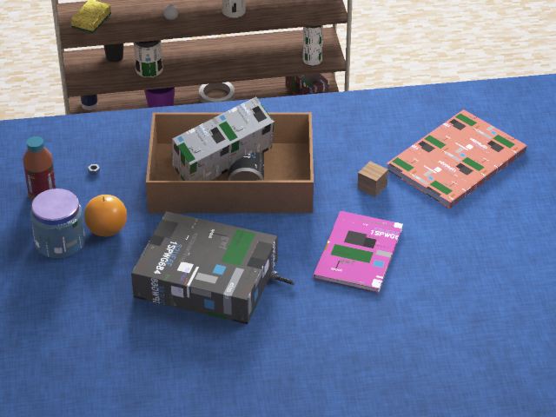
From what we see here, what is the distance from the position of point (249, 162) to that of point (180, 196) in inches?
5.59

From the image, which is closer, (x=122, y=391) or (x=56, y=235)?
(x=122, y=391)

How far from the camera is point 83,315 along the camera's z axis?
251.5 centimetres

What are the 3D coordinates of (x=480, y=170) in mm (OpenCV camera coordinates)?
(378, -70, 2767)

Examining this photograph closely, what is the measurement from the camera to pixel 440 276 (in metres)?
2.583

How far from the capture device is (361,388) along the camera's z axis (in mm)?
2395

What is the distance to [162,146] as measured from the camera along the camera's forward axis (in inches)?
111.82

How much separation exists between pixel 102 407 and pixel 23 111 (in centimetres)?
220.9

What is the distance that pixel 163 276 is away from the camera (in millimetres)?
2500

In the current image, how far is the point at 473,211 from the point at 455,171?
97 millimetres

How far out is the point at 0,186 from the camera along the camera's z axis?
2.760 meters

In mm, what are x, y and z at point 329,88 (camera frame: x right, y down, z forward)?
(148, -344, 4244)

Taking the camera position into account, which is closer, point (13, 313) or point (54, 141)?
point (13, 313)

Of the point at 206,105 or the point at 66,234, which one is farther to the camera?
the point at 206,105

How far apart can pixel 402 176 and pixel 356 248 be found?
21.9 centimetres

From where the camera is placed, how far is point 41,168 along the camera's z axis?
2.671 meters

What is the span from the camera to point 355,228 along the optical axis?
2.658 meters
